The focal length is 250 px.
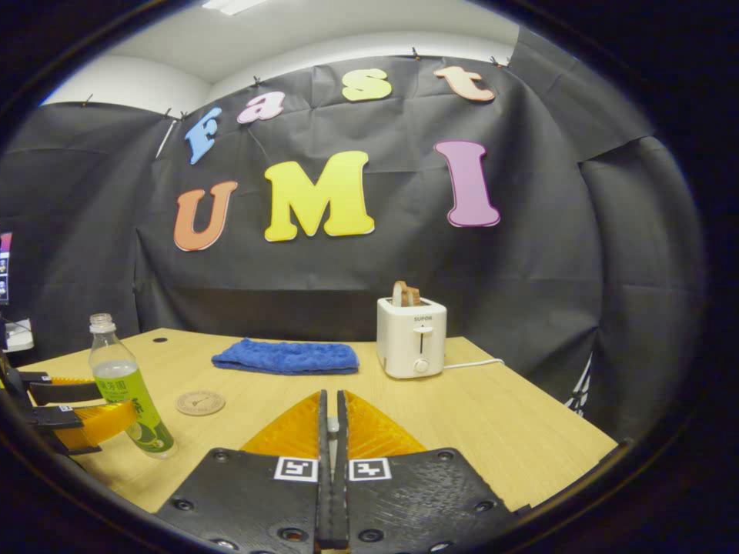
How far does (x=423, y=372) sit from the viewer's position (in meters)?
0.47

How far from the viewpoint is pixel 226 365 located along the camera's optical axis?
0.47 meters

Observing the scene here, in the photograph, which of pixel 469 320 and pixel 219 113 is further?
pixel 219 113

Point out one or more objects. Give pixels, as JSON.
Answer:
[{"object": "bottle", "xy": [128, 385]}]

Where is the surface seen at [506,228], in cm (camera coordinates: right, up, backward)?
(41.1, 16.3, -64.4)

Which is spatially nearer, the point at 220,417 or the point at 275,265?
the point at 220,417

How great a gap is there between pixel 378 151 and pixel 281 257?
503 millimetres

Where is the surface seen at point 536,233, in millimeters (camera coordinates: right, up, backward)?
(513, 149, -619)

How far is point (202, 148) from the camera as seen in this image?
81.8 cm

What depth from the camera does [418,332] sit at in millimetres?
459

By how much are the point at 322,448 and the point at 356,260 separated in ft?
2.12

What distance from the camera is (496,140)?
62.3 cm

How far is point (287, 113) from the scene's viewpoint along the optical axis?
30.85 inches

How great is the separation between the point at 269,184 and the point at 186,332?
2.271 ft

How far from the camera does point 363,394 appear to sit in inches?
16.42

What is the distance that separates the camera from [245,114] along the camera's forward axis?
0.81 metres

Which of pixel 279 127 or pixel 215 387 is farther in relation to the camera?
pixel 279 127

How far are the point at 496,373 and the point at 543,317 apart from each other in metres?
0.31
